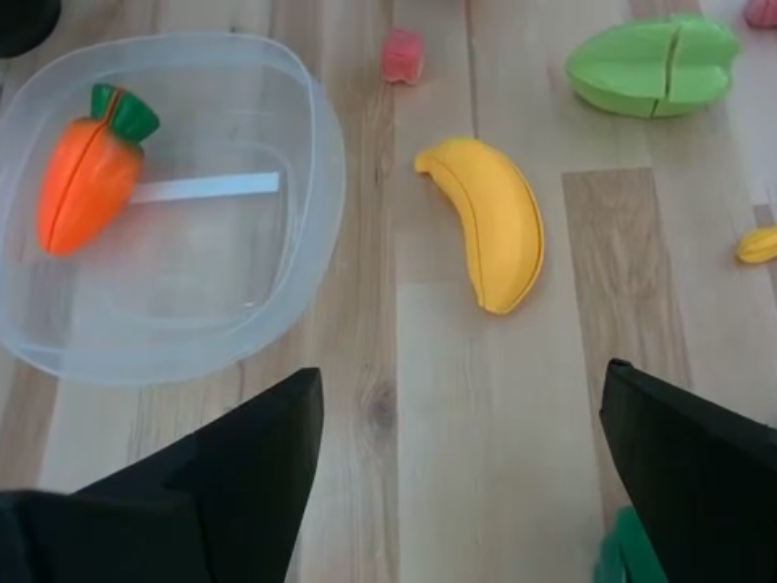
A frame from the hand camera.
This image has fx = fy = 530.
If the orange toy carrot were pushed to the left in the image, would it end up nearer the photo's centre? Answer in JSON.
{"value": "no"}
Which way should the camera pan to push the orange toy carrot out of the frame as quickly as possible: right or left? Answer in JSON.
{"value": "right"}
